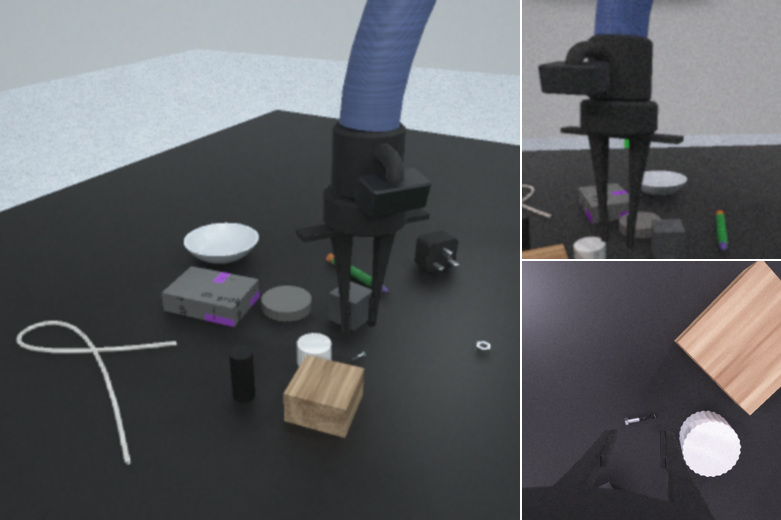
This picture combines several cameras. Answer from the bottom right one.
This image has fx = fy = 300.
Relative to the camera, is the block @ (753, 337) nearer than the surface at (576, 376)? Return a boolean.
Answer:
true
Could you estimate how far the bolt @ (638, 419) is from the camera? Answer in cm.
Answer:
19.8
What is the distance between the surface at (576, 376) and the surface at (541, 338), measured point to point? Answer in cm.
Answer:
3.1
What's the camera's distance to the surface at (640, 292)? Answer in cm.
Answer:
18.6
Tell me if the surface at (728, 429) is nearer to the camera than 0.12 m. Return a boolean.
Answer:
false
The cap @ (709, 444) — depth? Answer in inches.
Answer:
7.0
